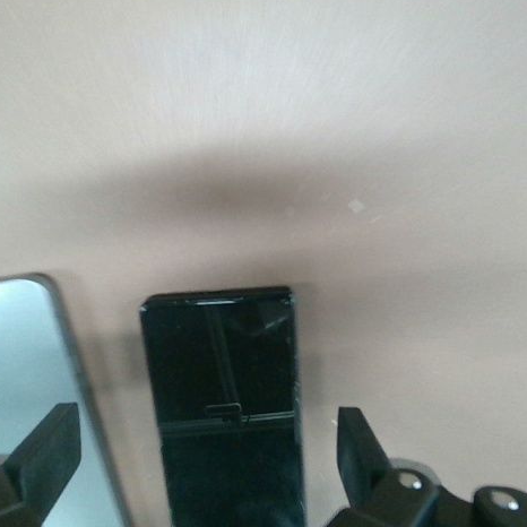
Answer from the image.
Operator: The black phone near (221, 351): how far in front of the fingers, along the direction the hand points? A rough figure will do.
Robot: 3 centimeters
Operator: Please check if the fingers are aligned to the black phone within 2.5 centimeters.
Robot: yes
